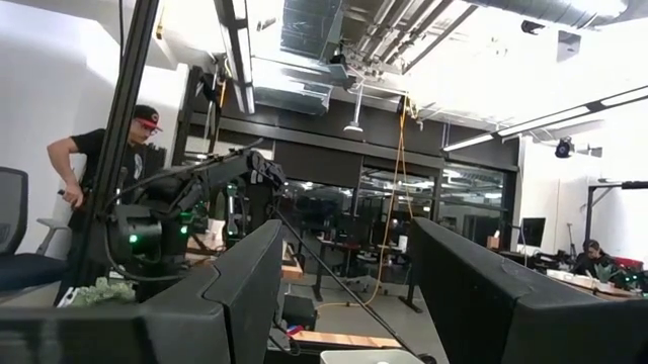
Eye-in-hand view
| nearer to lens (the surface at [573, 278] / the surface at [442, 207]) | surface at [573, 278] |
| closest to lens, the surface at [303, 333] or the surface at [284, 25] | surface at [303, 333] |
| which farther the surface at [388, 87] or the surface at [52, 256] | surface at [388, 87] |
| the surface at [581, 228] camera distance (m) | 3.81 |
